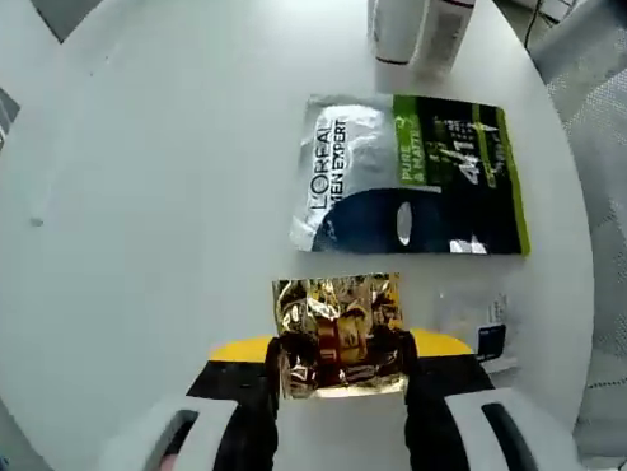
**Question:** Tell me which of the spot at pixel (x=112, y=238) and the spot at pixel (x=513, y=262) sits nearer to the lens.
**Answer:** Of the two, the spot at pixel (x=112, y=238) and the spot at pixel (x=513, y=262), the one nearest the camera is the spot at pixel (x=513, y=262).

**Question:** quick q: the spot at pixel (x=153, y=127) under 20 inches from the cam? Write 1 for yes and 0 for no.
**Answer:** 1

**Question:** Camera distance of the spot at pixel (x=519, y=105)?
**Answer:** From the look of it, the spot at pixel (x=519, y=105) is 6.5 inches from the camera.

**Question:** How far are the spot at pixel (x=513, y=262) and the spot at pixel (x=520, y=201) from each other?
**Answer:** Measured in 3D, the distance from the spot at pixel (x=513, y=262) to the spot at pixel (x=520, y=201) is 1.8 inches.

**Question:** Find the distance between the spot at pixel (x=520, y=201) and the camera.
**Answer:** Seen from the camera, the spot at pixel (x=520, y=201) lies at a depth of 5.8 inches.

